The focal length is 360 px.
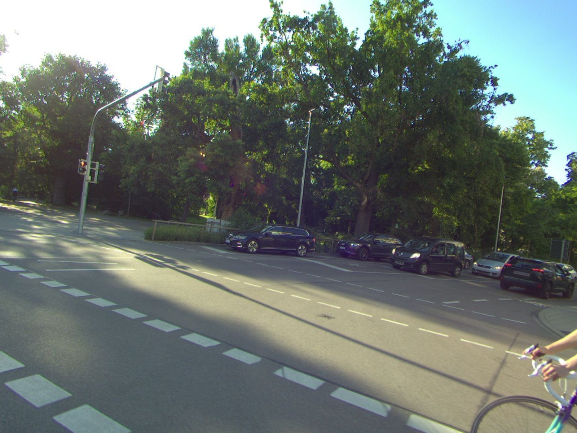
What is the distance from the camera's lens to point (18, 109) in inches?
1492

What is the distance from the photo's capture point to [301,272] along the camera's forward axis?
1196 centimetres

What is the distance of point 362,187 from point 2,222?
2148cm

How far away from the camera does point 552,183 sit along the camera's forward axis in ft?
195

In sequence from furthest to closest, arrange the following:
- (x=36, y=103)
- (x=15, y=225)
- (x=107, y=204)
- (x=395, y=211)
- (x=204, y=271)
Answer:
(x=107, y=204) > (x=36, y=103) > (x=395, y=211) > (x=15, y=225) > (x=204, y=271)

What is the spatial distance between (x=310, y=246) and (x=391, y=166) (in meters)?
12.7

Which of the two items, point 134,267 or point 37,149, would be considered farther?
point 37,149

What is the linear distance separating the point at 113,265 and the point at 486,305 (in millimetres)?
10575

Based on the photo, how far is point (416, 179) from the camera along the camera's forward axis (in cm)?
2518

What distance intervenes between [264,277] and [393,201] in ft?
63.5

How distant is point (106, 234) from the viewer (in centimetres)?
1726

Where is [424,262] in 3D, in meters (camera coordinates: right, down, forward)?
(6.41, 2.08, 16.68)

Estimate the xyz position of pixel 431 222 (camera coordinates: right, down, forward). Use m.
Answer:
(13.19, 0.58, 32.90)

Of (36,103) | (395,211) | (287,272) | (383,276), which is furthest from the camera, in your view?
(36,103)

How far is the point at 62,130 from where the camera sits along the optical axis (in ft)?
130

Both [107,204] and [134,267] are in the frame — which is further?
[107,204]

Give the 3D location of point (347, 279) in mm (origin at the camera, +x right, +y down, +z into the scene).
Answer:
(1971, 2044, 11863)

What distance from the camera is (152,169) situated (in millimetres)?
24464

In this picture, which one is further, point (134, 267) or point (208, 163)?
point (208, 163)

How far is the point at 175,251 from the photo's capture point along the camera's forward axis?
13.4m

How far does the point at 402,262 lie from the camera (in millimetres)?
16841

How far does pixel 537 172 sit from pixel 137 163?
185 feet

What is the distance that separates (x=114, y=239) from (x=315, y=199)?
52184 mm
